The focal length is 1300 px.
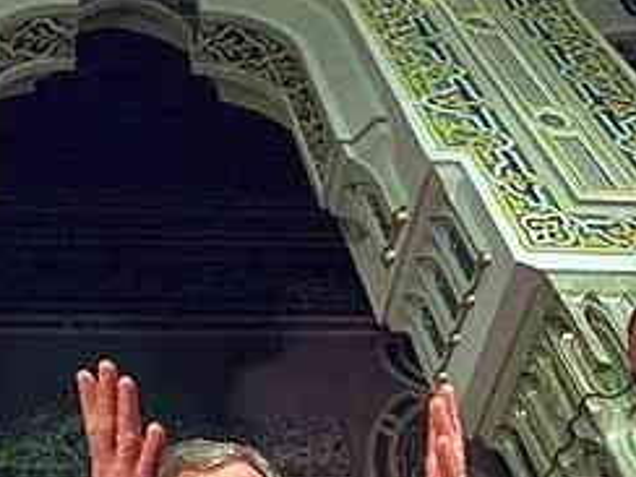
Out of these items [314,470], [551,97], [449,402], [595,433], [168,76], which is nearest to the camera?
[449,402]

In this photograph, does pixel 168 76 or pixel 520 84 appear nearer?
pixel 520 84

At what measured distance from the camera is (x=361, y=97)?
125 inches

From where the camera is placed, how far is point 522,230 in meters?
2.66

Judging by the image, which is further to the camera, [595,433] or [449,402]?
[595,433]

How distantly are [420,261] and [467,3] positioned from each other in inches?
36.0

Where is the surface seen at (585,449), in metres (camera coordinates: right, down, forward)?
(0.49, 0.39, 2.46)

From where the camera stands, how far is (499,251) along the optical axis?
8.66ft

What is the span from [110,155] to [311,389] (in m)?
1.21

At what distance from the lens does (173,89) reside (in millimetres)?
4798

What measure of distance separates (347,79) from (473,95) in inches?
12.8

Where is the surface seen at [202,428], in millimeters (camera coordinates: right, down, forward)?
(-366, 604, 4101)

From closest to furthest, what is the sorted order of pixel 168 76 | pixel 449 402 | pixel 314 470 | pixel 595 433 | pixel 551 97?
pixel 449 402, pixel 595 433, pixel 551 97, pixel 314 470, pixel 168 76

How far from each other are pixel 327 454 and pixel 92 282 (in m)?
1.09

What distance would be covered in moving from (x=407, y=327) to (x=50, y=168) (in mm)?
2246

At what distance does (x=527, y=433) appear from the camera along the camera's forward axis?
2.67m

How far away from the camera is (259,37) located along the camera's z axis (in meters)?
3.47

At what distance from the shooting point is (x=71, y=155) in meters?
4.83

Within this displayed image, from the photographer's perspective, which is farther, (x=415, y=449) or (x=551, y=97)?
(x=415, y=449)

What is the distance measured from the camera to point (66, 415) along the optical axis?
4082 mm

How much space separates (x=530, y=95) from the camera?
3.15 meters

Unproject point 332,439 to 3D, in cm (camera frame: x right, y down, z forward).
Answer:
(5, 64, 418)

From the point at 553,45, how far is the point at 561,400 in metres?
1.19
